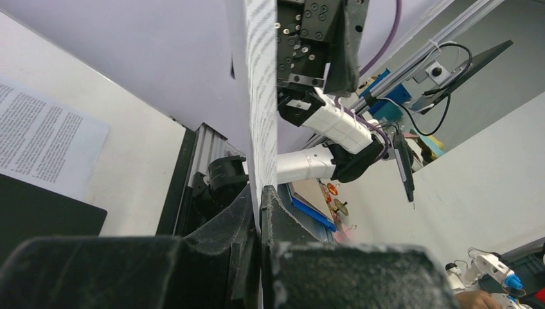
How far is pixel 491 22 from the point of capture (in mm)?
2572

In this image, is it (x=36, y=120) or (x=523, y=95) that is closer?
(x=36, y=120)

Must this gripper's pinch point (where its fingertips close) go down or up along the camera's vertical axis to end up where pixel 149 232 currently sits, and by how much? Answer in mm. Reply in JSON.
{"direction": "down", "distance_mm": 117}

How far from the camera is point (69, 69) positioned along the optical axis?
1.958ft

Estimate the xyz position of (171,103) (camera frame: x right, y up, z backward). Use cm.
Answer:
(-28.1, 15.3, -78.8)

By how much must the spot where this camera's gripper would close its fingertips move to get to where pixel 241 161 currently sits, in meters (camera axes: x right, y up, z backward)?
(-0.056, 0.010, -0.425)

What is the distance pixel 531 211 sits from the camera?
69.46 inches

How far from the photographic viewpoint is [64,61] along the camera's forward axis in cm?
60.1

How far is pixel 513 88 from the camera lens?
2186mm

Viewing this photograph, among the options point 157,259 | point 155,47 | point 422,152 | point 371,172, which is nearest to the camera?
point 157,259

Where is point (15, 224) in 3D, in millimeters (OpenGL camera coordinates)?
(-338, -88, -363)

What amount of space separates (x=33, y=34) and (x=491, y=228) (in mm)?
2493

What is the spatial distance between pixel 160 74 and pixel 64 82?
0.224m

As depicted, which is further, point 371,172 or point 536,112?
point 371,172

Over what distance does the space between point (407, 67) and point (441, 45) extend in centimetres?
9.0

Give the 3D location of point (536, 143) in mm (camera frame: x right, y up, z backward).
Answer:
(1842, 98, -1908)

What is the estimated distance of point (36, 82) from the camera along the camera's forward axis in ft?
1.702

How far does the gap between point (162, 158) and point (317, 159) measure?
350 millimetres

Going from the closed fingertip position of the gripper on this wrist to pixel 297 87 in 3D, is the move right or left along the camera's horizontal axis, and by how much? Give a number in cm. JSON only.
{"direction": "right", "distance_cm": 3.5}

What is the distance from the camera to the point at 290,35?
288mm

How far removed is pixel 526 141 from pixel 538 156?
0.144 meters

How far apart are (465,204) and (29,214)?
2448 millimetres

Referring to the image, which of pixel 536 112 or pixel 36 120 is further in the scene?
pixel 536 112

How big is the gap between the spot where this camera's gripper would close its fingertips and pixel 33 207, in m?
0.414

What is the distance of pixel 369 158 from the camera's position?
0.565 m

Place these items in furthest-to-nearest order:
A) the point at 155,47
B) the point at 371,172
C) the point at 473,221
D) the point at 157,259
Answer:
the point at 371,172 → the point at 473,221 → the point at 155,47 → the point at 157,259

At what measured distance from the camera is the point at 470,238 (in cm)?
192.2
